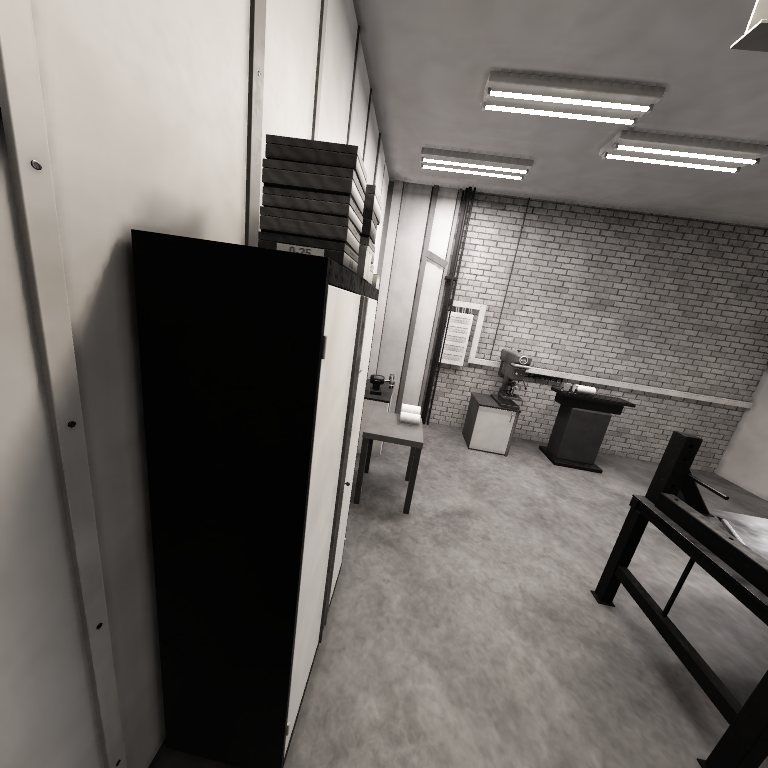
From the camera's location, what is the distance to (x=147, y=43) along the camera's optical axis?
0.68 m

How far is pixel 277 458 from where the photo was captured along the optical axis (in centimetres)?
79.4

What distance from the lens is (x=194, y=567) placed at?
922mm

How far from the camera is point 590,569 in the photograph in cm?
242.0

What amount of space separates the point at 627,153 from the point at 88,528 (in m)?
4.54

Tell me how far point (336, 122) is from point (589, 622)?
3782 millimetres

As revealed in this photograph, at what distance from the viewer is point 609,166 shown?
315.7 centimetres

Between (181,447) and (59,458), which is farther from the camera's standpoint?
(181,447)

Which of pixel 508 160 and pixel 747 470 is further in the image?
pixel 747 470

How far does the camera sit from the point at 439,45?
205.3 centimetres

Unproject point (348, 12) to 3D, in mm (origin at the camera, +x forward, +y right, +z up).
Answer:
(1802, -222, 2328)

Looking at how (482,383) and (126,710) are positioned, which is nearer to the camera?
(126,710)

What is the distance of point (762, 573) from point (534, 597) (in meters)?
1.22

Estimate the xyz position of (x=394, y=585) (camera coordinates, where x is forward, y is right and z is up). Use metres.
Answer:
(2.016, 0.074, -1.412)

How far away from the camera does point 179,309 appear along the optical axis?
72.1 cm

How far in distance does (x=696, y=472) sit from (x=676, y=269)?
332.4cm

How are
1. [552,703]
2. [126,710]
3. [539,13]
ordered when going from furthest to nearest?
[539,13], [552,703], [126,710]

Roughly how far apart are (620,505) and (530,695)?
2831 millimetres

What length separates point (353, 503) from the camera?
2.78 metres

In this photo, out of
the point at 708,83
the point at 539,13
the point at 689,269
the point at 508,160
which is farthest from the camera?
the point at 689,269

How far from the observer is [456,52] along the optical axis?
208.7 cm

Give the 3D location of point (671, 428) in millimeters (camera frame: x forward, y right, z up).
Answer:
(4772, 4770, -738)

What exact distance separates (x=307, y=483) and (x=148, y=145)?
956 mm
